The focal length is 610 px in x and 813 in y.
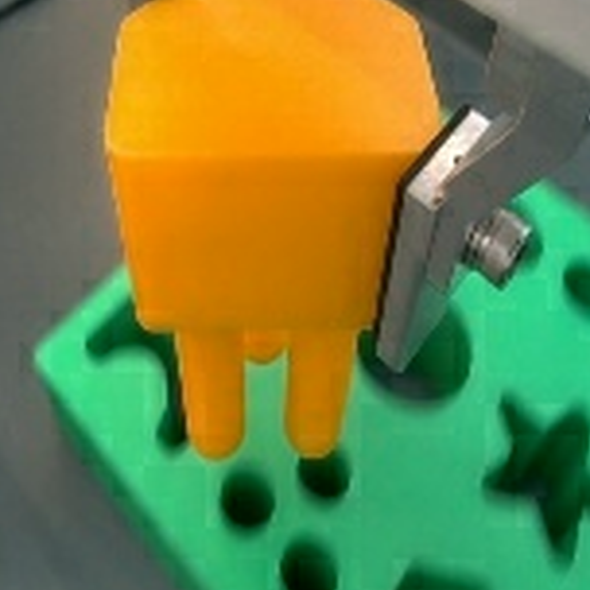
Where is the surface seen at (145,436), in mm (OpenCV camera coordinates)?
(-60, 43, 238)

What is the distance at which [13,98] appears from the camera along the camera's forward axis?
40.9cm

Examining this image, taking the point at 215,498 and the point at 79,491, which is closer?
the point at 215,498

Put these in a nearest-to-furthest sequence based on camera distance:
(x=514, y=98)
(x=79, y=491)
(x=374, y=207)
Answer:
(x=514, y=98)
(x=374, y=207)
(x=79, y=491)

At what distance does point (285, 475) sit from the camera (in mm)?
234

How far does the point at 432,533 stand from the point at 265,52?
0.16 metres

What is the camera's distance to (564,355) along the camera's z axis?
0.27 meters

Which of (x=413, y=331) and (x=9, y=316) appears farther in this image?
(x=9, y=316)

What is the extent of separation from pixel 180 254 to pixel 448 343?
191 mm

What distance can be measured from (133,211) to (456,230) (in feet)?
0.20

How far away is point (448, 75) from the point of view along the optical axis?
1.443ft

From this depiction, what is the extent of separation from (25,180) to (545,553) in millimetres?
325

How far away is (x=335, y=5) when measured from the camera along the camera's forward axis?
13.6cm

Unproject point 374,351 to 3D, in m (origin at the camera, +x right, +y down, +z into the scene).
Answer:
(0.041, 0.022, 0.318)

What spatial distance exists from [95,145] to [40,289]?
0.09 metres

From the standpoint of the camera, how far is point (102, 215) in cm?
36.1

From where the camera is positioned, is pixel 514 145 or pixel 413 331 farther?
pixel 413 331

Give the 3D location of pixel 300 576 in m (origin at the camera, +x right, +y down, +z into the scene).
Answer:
(0.002, 0.085, 0.239)

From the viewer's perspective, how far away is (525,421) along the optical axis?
0.844 feet

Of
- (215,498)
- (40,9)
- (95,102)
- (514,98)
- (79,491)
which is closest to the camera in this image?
(514,98)

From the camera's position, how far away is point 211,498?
0.23 meters

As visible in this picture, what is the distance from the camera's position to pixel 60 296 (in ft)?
1.08
